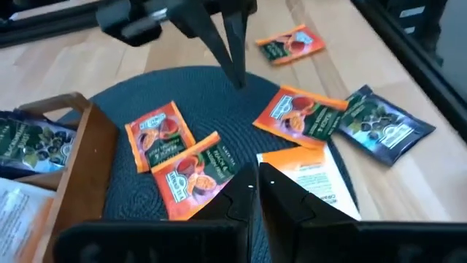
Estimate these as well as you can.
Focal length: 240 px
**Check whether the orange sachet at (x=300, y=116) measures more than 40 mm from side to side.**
Yes

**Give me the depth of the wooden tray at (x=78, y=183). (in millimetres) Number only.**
203

